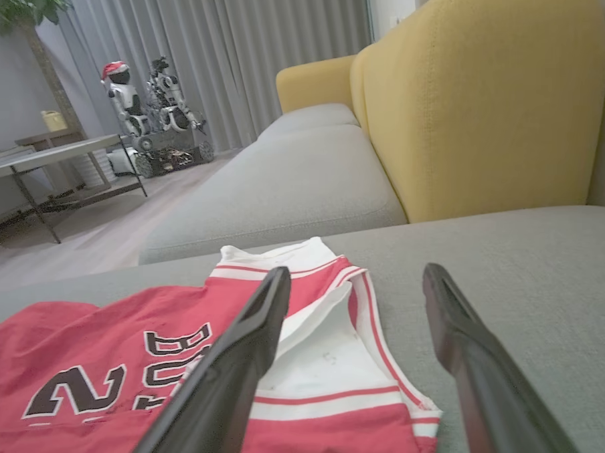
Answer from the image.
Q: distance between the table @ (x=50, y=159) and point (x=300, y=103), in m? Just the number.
1.7

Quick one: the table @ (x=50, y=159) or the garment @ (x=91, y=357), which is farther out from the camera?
table

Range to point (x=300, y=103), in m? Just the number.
2.8

